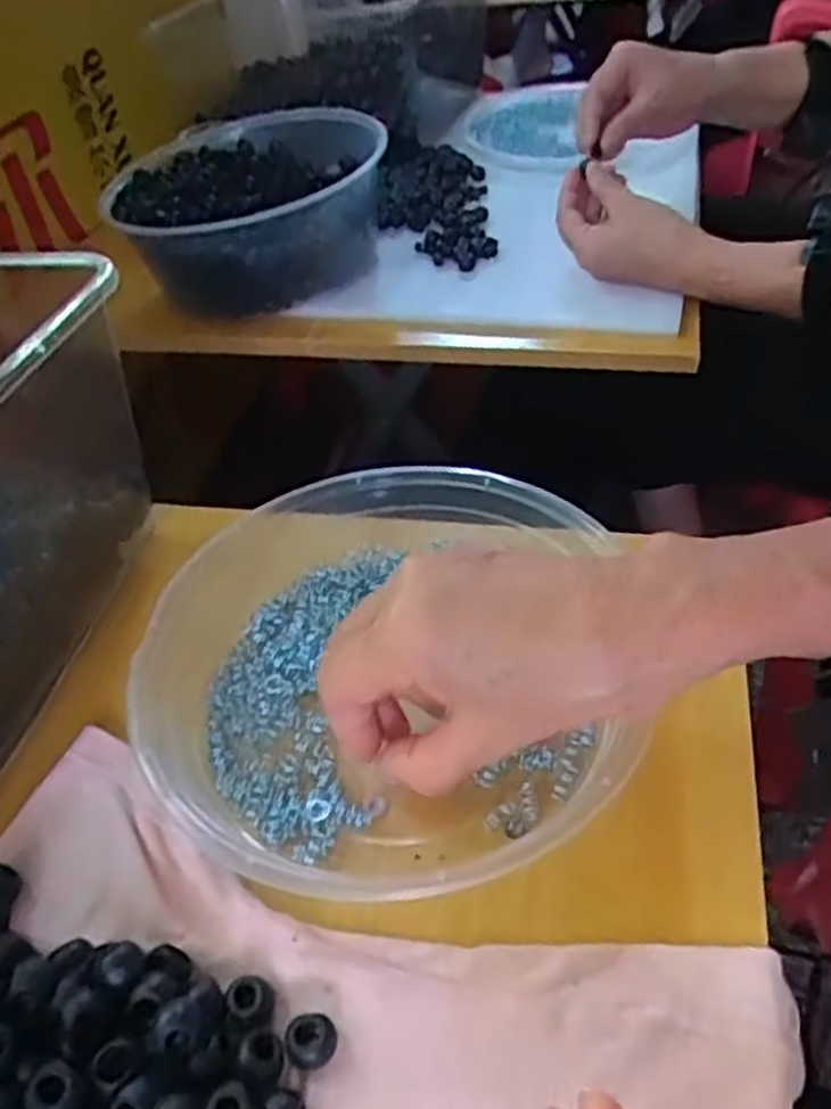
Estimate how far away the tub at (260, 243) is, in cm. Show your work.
Edges: (99, 207), (387, 143)
Real span ~ 25.1 cm
Span in the image = sqrt((387 - 99)**2 + (207 - 143)**2) = 295 px
Focal length ~ 850 px
Depth = focal length * real span / span in the image = 850 * 25.1 / 295 = 72.3 cm
